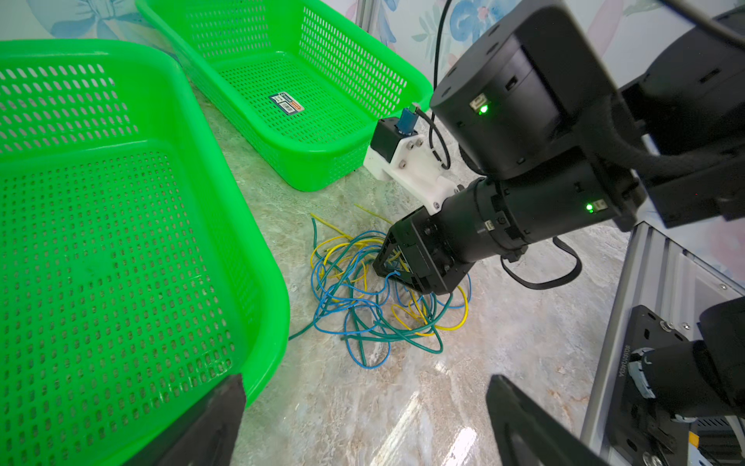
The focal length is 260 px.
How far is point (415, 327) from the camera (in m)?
0.279
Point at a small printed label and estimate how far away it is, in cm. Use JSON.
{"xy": [283, 99], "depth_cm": 43.8}
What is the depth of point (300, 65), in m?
0.505
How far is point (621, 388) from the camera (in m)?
0.284
